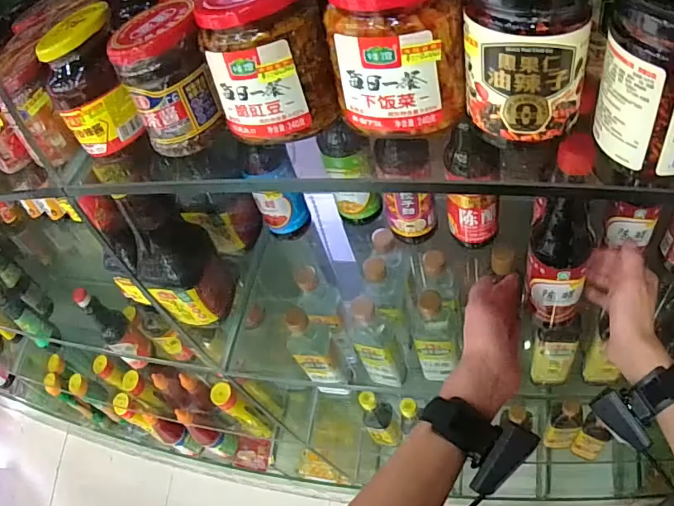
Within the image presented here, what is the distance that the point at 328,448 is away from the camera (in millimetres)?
1189

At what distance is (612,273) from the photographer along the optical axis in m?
0.46

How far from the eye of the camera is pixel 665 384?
14.11 inches

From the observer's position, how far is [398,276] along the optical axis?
2.465 feet

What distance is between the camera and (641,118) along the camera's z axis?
0.20m

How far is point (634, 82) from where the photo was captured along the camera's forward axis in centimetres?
19.4

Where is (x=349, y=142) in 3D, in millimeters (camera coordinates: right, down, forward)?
(11, -124, 574)

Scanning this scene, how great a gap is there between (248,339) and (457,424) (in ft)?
2.22

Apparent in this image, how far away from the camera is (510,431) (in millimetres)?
389

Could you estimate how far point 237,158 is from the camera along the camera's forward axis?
588mm

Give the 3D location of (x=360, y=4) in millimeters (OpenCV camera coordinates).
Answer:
(5, -121, 230)

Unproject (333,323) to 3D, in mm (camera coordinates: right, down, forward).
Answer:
(-7, 107, 779)

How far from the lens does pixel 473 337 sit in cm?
43.2
